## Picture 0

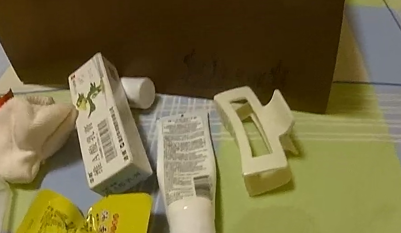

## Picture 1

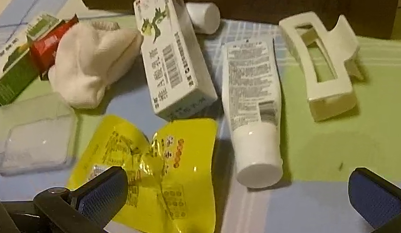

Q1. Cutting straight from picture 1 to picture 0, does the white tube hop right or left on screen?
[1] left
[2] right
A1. 1

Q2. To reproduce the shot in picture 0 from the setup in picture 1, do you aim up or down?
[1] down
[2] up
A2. 2

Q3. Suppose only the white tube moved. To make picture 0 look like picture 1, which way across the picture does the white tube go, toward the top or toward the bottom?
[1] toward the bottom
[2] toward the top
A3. 2

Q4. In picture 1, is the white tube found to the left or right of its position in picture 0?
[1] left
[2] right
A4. 2

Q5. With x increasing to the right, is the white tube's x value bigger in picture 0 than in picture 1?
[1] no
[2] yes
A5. 1

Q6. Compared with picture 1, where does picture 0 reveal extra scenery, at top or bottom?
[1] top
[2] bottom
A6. 1

